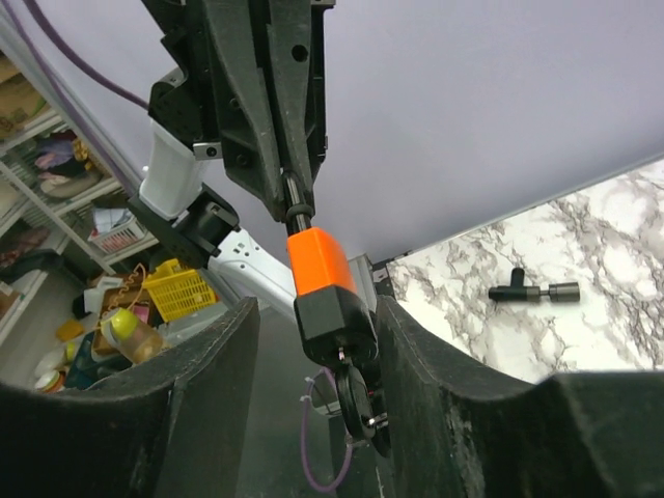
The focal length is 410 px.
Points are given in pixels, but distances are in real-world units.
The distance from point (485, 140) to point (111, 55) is 629 mm.
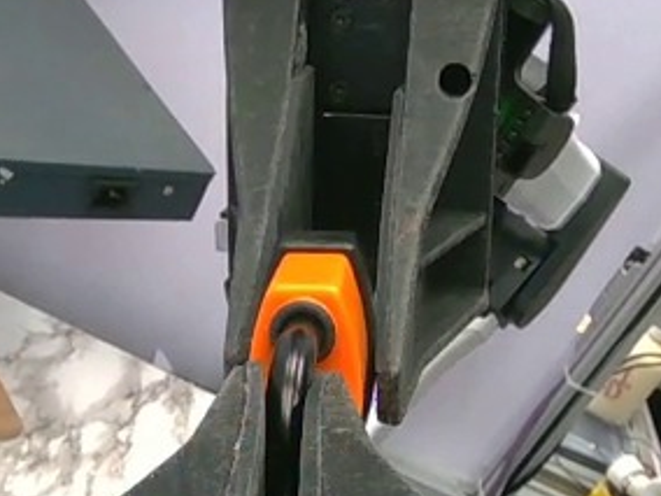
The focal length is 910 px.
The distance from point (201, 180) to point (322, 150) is 360 mm.
